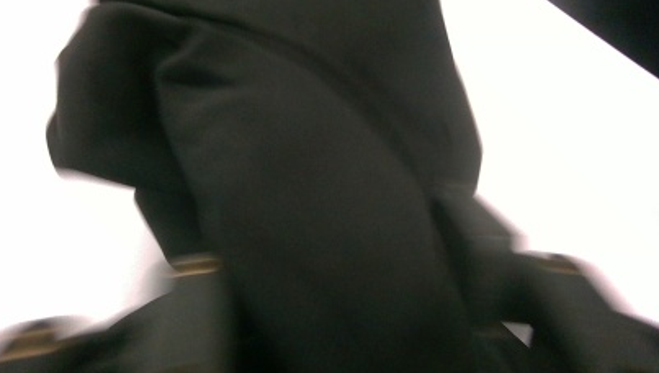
Prompt: The spot at pixel <481, 107> — depth in cm? Answer in a sentence.
Response: The estimated depth of the spot at pixel <481, 107> from the camera is 28.3 cm.

Prompt: For my depth test, please say which of the spot at pixel <604, 157> and the spot at pixel <66, 275> is the farther object. Answer in a sentence.
Response: Comparing the spot at pixel <604, 157> with the spot at pixel <66, 275>, the object at greater depth is the spot at pixel <604, 157>.

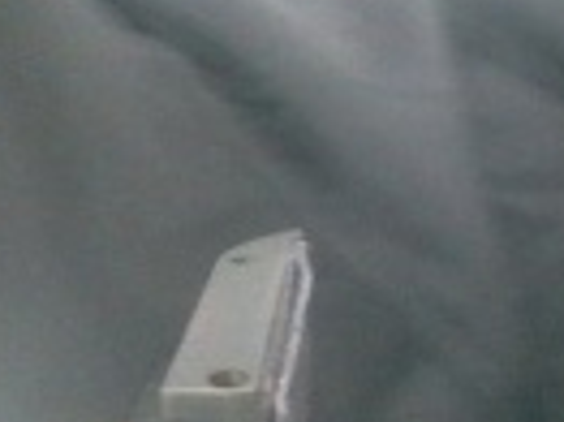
Prompt: The folded cloth at <105, 122> — depth in cm? Answer in a sentence.
Response: The estimated depth of the folded cloth at <105, 122> from the camera is 19.0 cm.

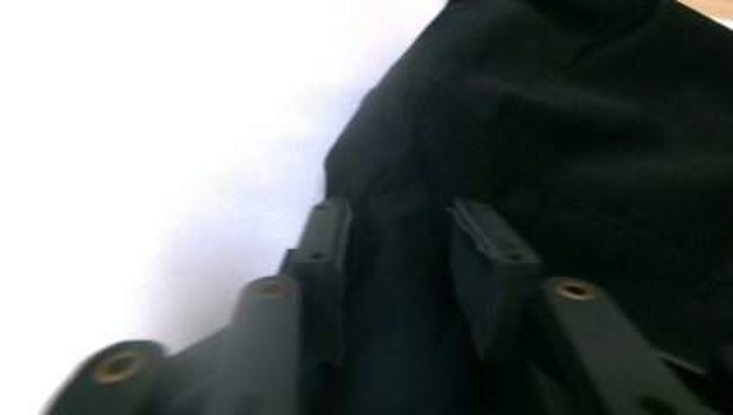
Prompt: The black garment at <569, 130> — depth in cm? Answer in a sentence.
Response: The estimated depth of the black garment at <569, 130> from the camera is 14.3 cm.

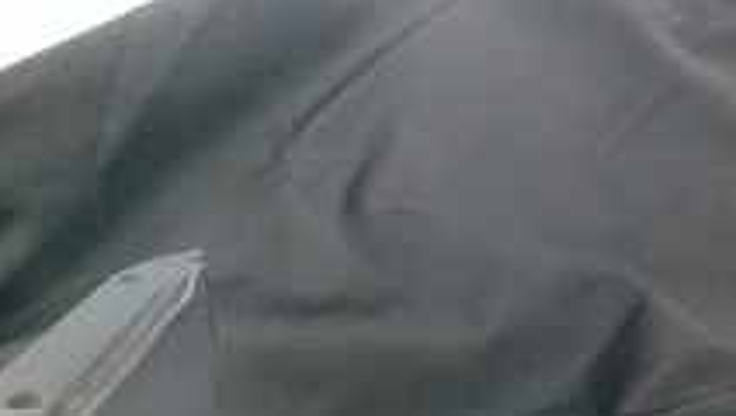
Prompt: The cloth at <543, 123> — depth in cm? Answer in a sentence.
Response: The estimated depth of the cloth at <543, 123> from the camera is 19.6 cm.

